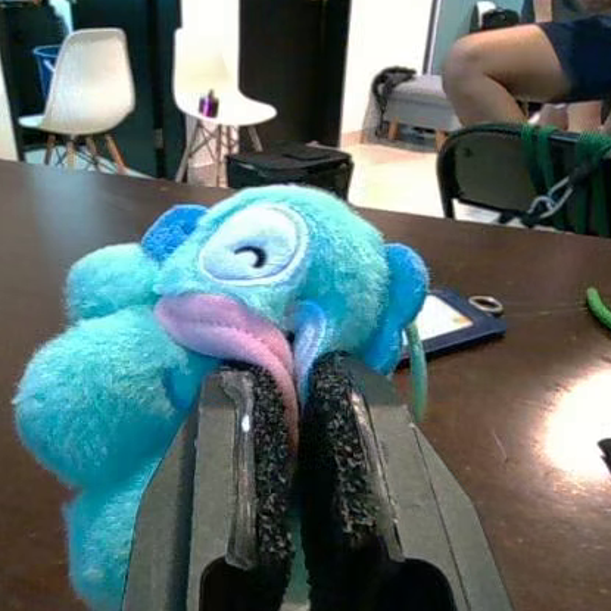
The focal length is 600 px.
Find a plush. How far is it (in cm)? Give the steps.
Position in the image: (274, 278)
Endpoints: (52, 471), (383, 241)
Size in the image = √((383 − 52)² + (471 − 241)²) = 403 px
Actual size ≈ 7.3 cm
Depth = focal length × actual size / size in the image = 600 × 7.3 / 403 = 10.9 cm
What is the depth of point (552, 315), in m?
0.434
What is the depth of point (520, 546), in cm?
26.0
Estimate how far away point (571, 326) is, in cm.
42.1
